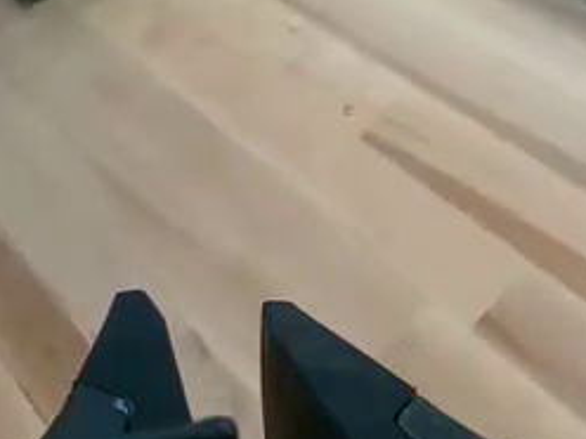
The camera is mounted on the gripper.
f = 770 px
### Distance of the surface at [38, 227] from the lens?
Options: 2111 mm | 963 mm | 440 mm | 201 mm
440 mm

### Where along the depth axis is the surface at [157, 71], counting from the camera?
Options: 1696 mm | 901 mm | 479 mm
479 mm

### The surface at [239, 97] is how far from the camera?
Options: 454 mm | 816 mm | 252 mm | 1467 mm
454 mm

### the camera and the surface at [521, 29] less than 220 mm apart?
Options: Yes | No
No

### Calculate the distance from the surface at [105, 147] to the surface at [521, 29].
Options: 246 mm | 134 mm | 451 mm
246 mm

